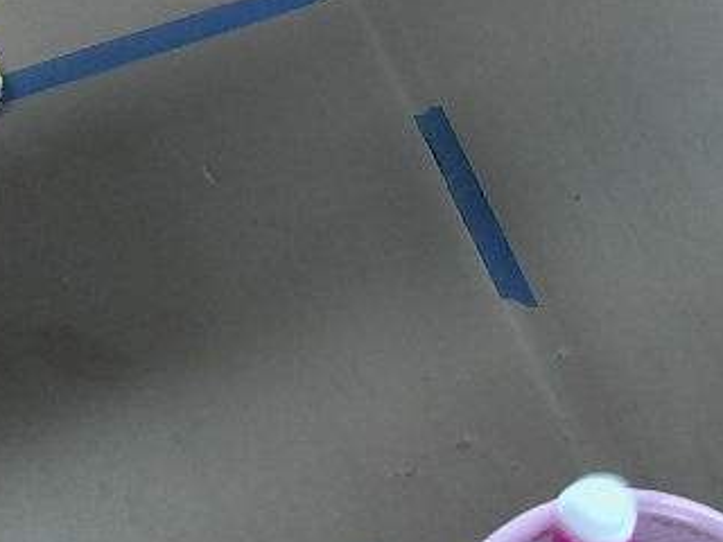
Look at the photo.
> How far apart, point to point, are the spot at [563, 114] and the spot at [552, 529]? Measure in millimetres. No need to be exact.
Roughly 176 millimeters in a straight line.
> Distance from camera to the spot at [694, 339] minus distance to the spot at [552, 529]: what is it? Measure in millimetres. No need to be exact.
117 millimeters more distance.
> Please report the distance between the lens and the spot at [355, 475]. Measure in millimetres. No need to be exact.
307 millimeters or so.
